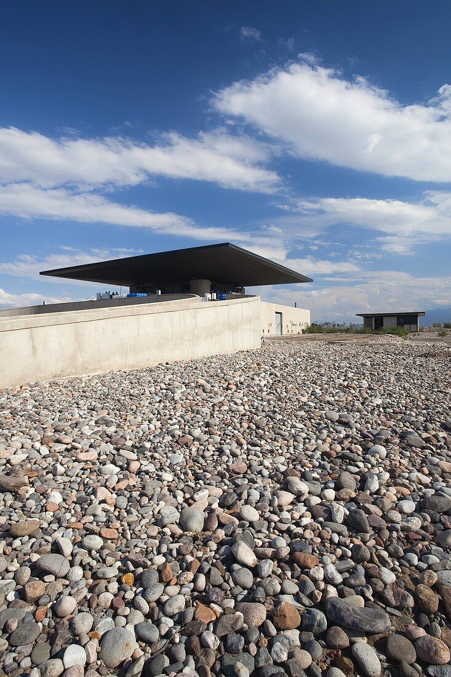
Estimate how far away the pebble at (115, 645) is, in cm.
271.3
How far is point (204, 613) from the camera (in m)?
2.984
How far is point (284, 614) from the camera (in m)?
2.943
